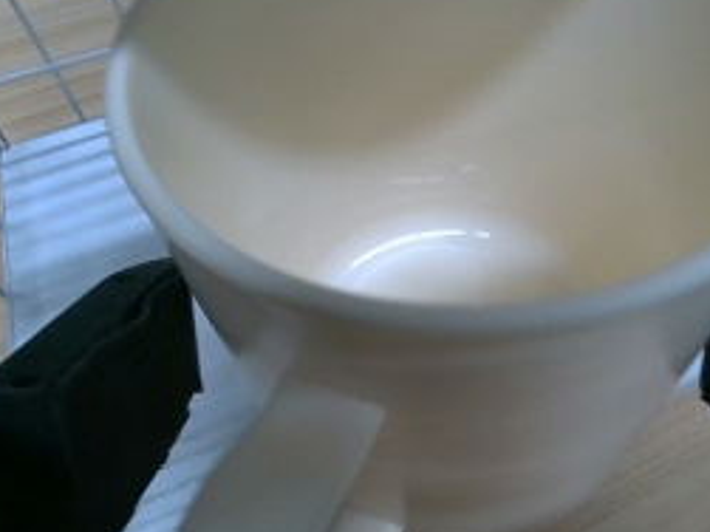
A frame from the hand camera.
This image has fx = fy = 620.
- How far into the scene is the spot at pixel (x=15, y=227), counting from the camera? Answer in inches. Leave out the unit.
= 7.2
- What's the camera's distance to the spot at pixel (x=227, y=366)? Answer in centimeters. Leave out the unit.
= 14.6
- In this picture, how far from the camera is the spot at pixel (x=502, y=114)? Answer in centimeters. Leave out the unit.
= 12.2
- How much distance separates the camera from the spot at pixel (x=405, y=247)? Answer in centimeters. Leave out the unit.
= 14.8
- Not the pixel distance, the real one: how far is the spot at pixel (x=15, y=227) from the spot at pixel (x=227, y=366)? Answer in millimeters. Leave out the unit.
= 85
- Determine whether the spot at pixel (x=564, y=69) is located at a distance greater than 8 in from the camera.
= No
